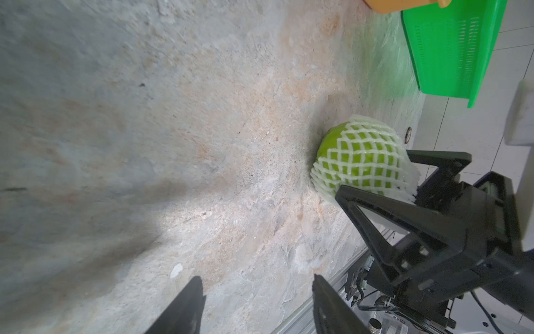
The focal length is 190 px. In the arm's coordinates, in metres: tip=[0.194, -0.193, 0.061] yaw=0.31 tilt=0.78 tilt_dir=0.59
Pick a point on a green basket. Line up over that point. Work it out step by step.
Green basket: at (451, 35)
Spot straight below the gripper: (210, 238)
Offset right in the image ≈ 0.346 m
Offset up in the image ≈ 0.179 m
Image right, in the arm's axes = (cos(yaw), sin(yaw)) = (cos(0.31), sin(0.31)) = (0.952, 0.305)
Image up, in the arm's axes = (-sin(yaw), cos(yaw)) = (-0.305, 0.952)
Move = offset right × image right + offset up × image up = 0.346 × (0.952, 0.305) + 0.179 × (-0.305, 0.952) = (0.275, 0.276) m
Target = tip + move = (0.194, -0.193) + (0.275, 0.276) = (0.469, 0.083) m
Length of the move = √(0.275² + 0.276²) = 0.390 m
Lined up before the move (within 0.02 m)? 0.390 ≥ 0.02, so no
